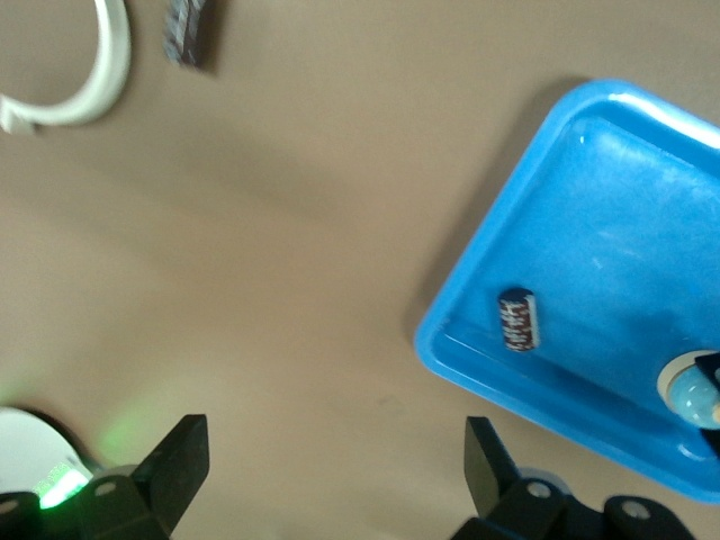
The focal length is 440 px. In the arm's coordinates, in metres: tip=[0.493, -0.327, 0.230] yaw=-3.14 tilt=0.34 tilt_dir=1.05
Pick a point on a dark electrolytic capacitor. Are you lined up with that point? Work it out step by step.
Dark electrolytic capacitor: pixel (519, 315)
Going straight down, the gripper lands at: (398, 244)
Error right in the image: about 0.102 m
Error up in the image: about -0.046 m
Image right, in the arm's axes = (cos(yaw), sin(yaw)) = (cos(-3.14), sin(-3.14)) = (-1.000, -0.002)
Image up, in the arm's axes = (-sin(yaw), cos(yaw)) = (0.002, -1.000)
Move = error right * image right + error up * image up = 0.102 * (-1.000, -0.002) + (-0.046) * (0.002, -1.000) = (-0.102, 0.046) m
Goal = tip + move = (0.493, -0.327) + (-0.102, 0.046) = (0.391, -0.281) m
Length of the move = sqrt((-0.102)^2 + 0.046^2) = 0.112 m
Lined up (within 0.02 m)? 0.112 >= 0.02, so no
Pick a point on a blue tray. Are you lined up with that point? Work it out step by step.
Blue tray: pixel (601, 224)
Going straight down, the gripper lands at: (398, 244)
Error right in the image: about 0.160 m
Error up in the image: about 0.025 m
Image right, in the arm's axes = (cos(yaw), sin(yaw)) = (cos(-3.14), sin(-3.14)) = (-1.000, -0.002)
Image up, in the arm's axes = (-sin(yaw), cos(yaw)) = (0.002, -1.000)
Move = error right * image right + error up * image up = 0.160 * (-1.000, -0.002) + 0.025 * (0.002, -1.000) = (-0.160, -0.025) m
Goal = tip + move = (0.493, -0.327) + (-0.160, -0.025) = (0.333, -0.352) m
Length of the move = sqrt((-0.160)^2 + (-0.025)^2) = 0.162 m
Lined up (within 0.02 m)? 0.162 >= 0.02, so no
